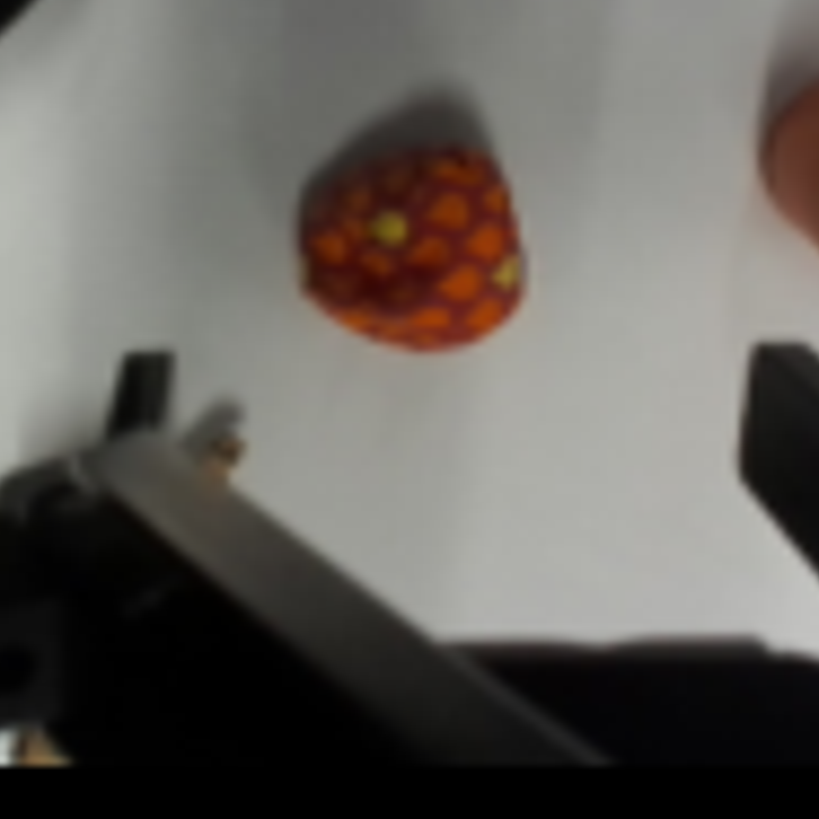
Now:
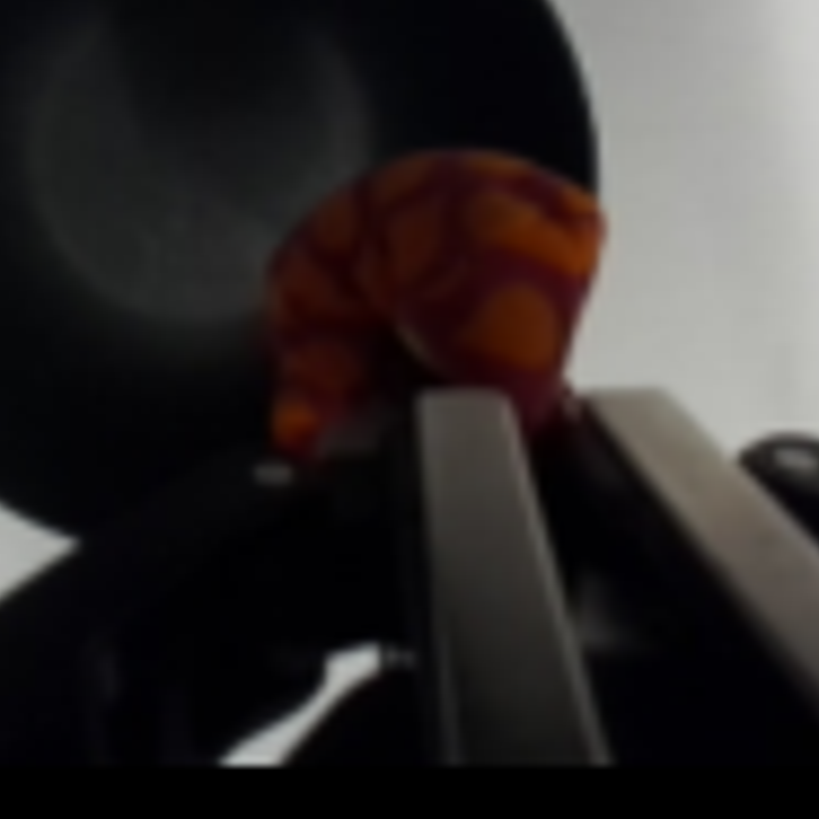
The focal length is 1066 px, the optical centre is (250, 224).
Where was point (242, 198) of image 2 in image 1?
out of view
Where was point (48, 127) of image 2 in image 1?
out of view
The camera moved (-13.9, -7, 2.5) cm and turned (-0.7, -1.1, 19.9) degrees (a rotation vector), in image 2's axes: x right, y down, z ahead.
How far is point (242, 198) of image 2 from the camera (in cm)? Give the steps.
Same point in image 1: out of view, so can't triangulate
Depth by eye ~ 30.5 cm
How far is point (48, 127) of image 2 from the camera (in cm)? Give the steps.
Same point in image 1: out of view, so can't triangulate
Depth by eye ~ 29.4 cm
